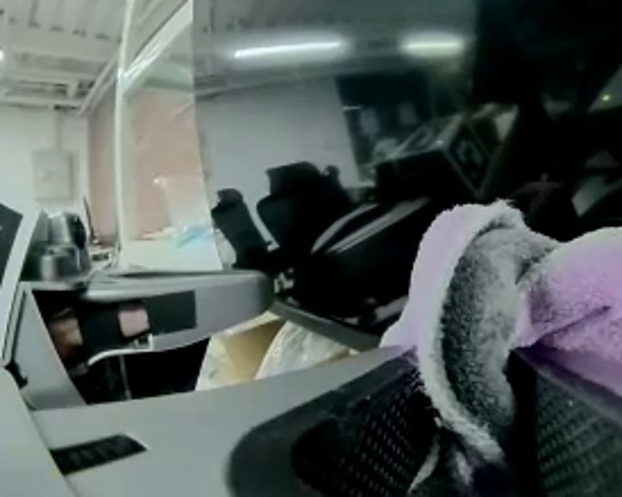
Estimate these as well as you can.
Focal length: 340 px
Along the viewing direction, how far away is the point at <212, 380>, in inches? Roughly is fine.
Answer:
39 in
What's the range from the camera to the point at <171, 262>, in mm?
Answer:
696 mm
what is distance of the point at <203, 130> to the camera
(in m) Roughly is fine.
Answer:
0.39 m
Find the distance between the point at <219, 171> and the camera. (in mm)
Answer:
375 mm
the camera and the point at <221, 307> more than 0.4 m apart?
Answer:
no
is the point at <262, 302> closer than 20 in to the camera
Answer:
yes
